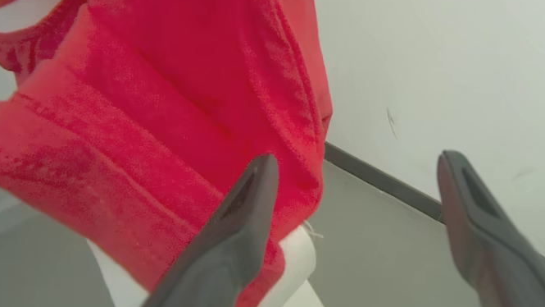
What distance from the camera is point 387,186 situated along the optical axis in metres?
0.888

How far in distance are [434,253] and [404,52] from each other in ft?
1.334

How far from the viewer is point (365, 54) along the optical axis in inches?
31.53

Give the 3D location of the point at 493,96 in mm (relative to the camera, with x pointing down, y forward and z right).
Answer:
(-102, 652, 380)

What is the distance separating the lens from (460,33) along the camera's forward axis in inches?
25.75

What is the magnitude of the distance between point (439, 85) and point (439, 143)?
110 millimetres

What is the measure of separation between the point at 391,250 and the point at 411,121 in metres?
0.266

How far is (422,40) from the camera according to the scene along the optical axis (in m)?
0.706

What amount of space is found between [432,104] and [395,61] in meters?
0.108

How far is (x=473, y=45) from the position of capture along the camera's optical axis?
64.6 centimetres

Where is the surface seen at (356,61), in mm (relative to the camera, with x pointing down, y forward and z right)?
(-189, 823, 174)

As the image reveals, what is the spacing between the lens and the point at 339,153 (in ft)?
3.121

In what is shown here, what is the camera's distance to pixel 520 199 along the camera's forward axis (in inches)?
26.86

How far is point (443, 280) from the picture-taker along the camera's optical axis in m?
0.729

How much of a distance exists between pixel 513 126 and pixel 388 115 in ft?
0.809

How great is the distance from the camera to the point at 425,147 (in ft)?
2.571

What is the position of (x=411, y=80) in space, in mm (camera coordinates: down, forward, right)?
(-142, 752, 266)
